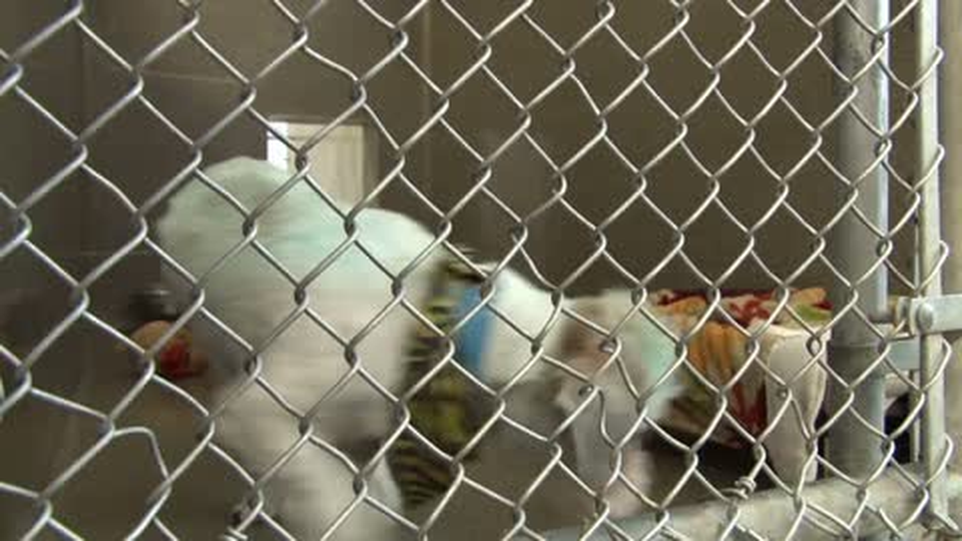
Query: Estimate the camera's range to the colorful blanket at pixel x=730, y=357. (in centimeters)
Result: 200.4 cm from the camera.
